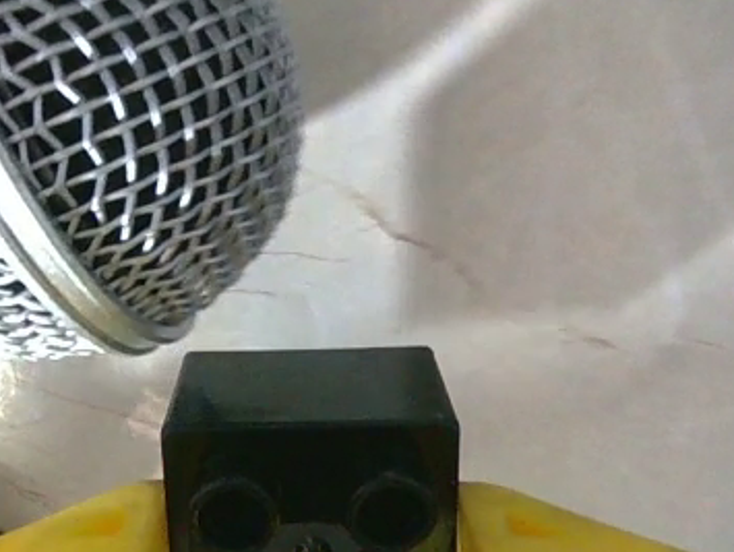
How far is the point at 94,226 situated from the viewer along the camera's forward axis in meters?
0.068

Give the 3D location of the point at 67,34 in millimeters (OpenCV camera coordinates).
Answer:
(-25, -20, 64)

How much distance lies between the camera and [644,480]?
0.142 metres

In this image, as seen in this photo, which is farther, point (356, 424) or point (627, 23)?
point (627, 23)

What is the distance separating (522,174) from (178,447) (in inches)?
2.62

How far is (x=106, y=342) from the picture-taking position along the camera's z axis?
7.6cm

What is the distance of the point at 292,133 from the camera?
84mm

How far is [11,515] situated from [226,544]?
6.7 cm

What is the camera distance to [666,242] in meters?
0.128

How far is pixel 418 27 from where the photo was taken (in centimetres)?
11.3

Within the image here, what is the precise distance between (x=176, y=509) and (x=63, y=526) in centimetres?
1.1

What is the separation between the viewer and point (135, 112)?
0.066m

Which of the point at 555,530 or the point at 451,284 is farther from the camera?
the point at 451,284

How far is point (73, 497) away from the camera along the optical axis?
0.130 metres

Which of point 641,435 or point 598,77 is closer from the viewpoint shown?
point 598,77

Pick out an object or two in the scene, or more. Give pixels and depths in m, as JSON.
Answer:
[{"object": "small black lego", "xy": [311, 513], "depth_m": 0.083}, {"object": "red-handled microphone", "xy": [50, 120], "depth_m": 0.064}]

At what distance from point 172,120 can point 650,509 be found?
0.370 ft

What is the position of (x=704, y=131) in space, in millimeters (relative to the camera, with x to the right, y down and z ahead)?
(50, -22, 123)
